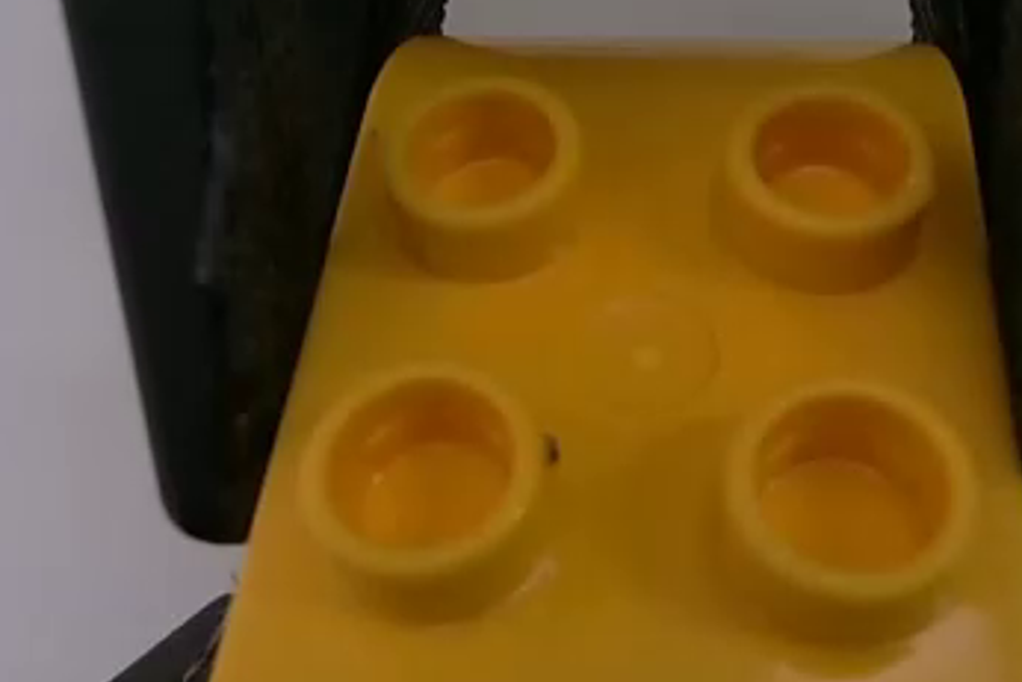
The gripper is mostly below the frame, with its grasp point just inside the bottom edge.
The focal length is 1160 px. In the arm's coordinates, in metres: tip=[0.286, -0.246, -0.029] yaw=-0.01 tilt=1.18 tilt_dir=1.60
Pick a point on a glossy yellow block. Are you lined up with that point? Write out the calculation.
Glossy yellow block: at (630, 662)
Going straight down, the gripper lands at: (616, 665)
Gap right in the image: about 0.004 m
Gap up in the image: about -0.016 m
Image right, in the arm's axes = (cos(yaw), sin(yaw)) = (cos(-0.01), sin(-0.01)) = (1.000, -0.010)
Image up, in the arm's axes = (-sin(yaw), cos(yaw)) = (0.010, 1.000)
Move = gap right * image right + gap up * image up = 0.004 * (1.000, -0.010) + (-0.016) * (0.010, 1.000) = (0.004, -0.016) m
New position = tip + move = (0.286, -0.246) + (0.004, -0.016) = (0.290, -0.262) m
Length of the move = sqrt(0.004^2 + (-0.016)^2) = 0.016 m
Lined up (within 0.02 m)? 0.016 < 0.02, so yes
